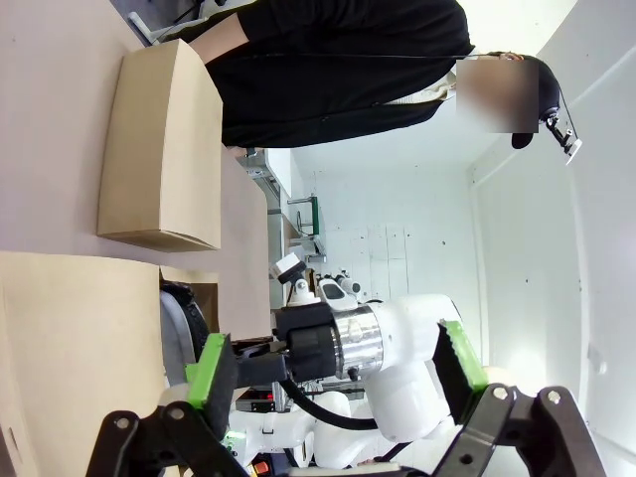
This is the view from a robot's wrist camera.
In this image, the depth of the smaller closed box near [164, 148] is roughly 345 millimeters.
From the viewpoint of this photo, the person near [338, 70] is 699 millimeters away.
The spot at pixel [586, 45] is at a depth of 1431 millimeters.
